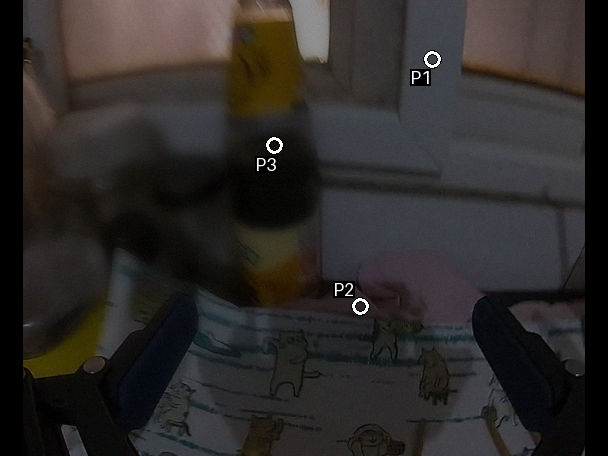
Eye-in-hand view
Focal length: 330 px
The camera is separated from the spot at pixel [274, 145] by 169 mm.
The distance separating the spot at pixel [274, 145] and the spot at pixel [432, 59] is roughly 115 mm.
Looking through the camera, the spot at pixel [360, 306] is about 221 mm away.
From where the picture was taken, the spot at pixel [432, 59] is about 175 mm away.
